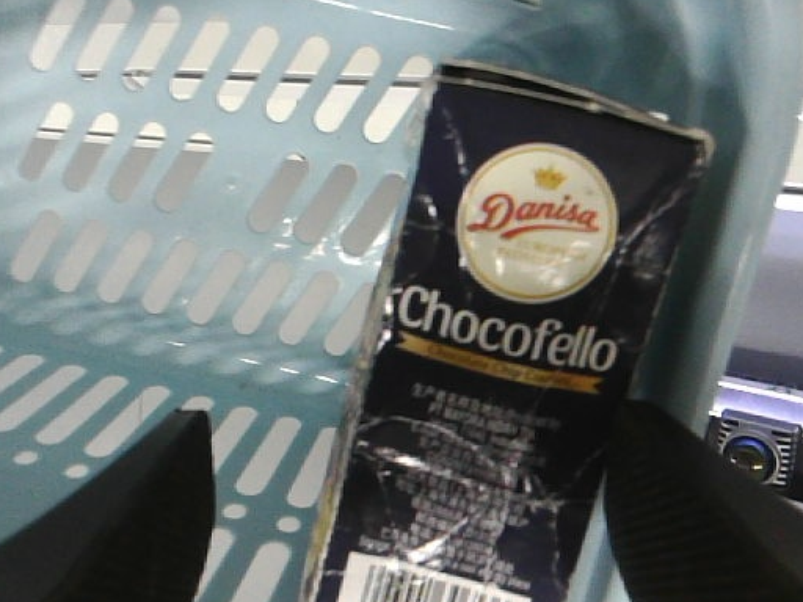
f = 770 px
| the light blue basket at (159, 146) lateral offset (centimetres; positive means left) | 9 |
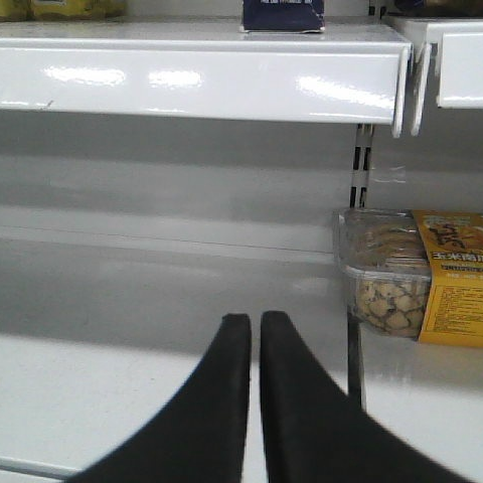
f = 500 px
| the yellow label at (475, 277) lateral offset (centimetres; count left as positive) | -20 |
